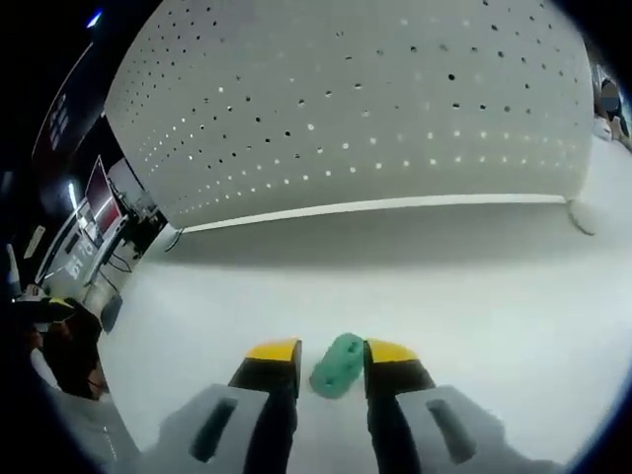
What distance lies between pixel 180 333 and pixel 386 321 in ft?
0.730

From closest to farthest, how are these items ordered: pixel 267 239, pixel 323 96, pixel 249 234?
pixel 323 96, pixel 267 239, pixel 249 234

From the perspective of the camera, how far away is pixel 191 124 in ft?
0.603

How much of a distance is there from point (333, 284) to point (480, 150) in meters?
0.181

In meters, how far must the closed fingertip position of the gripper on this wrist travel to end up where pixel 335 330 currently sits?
0.016

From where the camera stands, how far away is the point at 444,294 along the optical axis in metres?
0.130

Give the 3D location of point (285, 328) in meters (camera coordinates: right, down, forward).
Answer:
(-0.034, 0.068, 0.153)

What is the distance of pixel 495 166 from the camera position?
142 millimetres

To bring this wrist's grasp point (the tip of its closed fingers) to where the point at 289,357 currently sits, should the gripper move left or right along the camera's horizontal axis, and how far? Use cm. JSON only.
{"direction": "left", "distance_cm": 2.8}

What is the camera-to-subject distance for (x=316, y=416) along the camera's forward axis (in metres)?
0.097

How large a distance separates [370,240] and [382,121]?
0.108 m

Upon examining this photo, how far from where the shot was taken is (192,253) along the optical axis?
29.9 centimetres

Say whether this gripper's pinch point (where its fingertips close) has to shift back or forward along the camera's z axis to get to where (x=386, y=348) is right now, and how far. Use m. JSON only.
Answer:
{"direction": "back", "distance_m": 0.039}

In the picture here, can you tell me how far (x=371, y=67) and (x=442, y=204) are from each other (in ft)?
0.489

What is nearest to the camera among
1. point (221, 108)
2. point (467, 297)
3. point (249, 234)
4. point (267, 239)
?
point (467, 297)

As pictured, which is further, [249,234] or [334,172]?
[249,234]

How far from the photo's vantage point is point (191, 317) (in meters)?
0.193

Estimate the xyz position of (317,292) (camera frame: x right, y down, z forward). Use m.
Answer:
(-0.009, 0.042, 0.169)

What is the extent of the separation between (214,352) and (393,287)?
0.550ft

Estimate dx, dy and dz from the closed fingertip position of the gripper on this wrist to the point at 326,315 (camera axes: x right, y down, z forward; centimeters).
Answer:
(-1.3, 0.0, 2.4)

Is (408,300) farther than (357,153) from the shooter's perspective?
No

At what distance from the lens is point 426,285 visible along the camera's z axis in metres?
0.141

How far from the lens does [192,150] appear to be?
0.214 meters

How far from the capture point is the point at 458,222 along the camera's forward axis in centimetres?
16.9

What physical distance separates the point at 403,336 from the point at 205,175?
294mm

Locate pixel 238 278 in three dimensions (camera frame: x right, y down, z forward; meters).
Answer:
(-0.099, 0.040, 0.213)

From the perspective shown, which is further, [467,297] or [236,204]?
[236,204]
